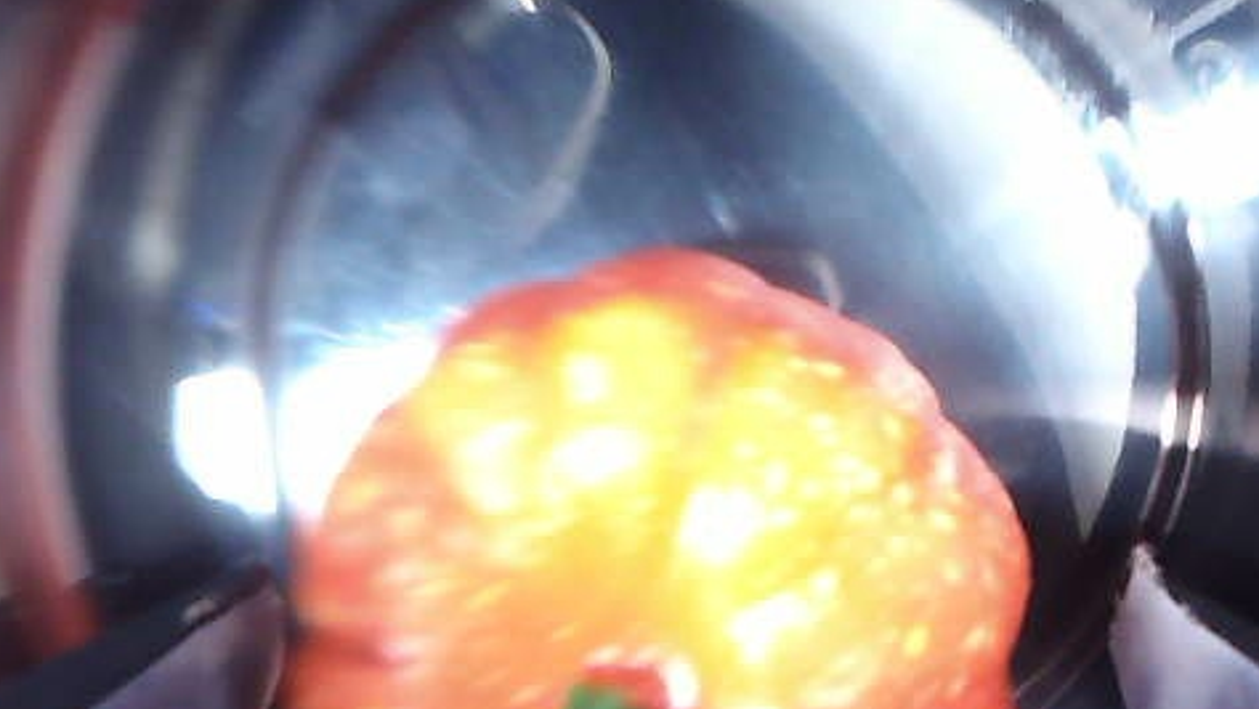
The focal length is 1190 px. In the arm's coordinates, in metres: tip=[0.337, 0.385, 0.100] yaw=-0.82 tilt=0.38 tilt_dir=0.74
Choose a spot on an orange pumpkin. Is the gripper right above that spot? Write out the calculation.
Orange pumpkin: at (657, 500)
Spot straight below the gripper: (700, 594)
Gap right in the picture ≈ -0.004 m
Gap up in the picture ≈ 0.013 m
Picture right, in the arm's axes = (cos(yaw), sin(yaw)) = (cos(-0.82), sin(-0.82)) = (0.682, -0.731)
Picture up, in the arm's axes = (-sin(yaw), cos(yaw)) = (0.731, 0.682)
Move = gap right · picture right + gap up · picture up = -0.004 · (0.682, -0.731) + 0.013 · (0.731, 0.682) = (0.007, 0.012) m
Target = tip + move = (0.337, 0.385) + (0.007, 0.012) = (0.344, 0.397) m
Length of the move = √(0.007² + 0.012²) = 0.014 m
Lined up (within 0.02 m)? 0.014 < 0.02, so yes
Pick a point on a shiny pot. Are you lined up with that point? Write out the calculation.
Shiny pot: at (893, 49)
Spot straight below the gripper: (700, 594)
Gap right in the picture ≈ 0.022 m
Gap up in the picture ≈ 0.063 m
Picture right, in the arm's axes = (cos(yaw), sin(yaw)) = (cos(-0.82), sin(-0.82)) = (0.682, -0.731)
Picture up, in the arm's axes = (-sin(yaw), cos(yaw)) = (0.731, 0.682)
Move = gap right · picture right + gap up · picture up = 0.022 · (0.682, -0.731) + 0.063 · (0.731, 0.682) = (0.061, 0.027) m
Target = tip + move = (0.337, 0.385) + (0.061, 0.027) = (0.398, 0.412) m
Length of the move = √(0.061² + 0.027²) = 0.067 m
Lined up (within 0.02 m)? 0.067 ≥ 0.02, so no
